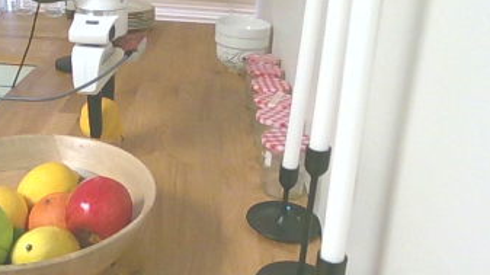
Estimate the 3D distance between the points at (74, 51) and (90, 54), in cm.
2.6
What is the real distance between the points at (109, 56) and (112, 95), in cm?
9.6
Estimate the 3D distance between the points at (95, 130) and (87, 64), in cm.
14.7
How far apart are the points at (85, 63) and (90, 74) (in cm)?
2.0
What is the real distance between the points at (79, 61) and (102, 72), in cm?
5.2
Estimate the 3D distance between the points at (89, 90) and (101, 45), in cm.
7.3
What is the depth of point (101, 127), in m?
0.974
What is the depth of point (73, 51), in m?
0.884
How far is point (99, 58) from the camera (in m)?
0.878
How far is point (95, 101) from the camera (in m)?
0.951
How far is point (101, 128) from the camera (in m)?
0.976
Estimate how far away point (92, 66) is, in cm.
87.9
